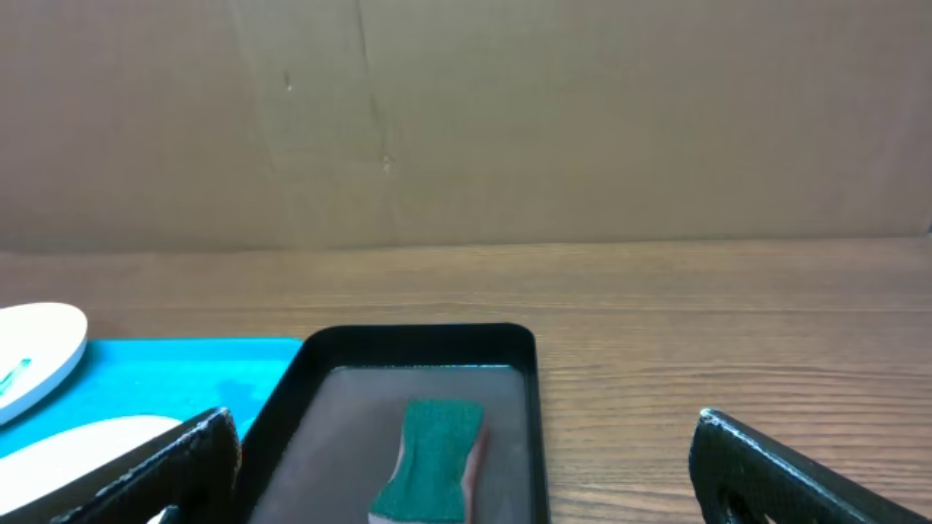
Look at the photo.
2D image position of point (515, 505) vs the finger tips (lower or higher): lower
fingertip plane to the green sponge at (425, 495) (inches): 4
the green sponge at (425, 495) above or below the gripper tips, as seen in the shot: below
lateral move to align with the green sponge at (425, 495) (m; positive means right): -0.02
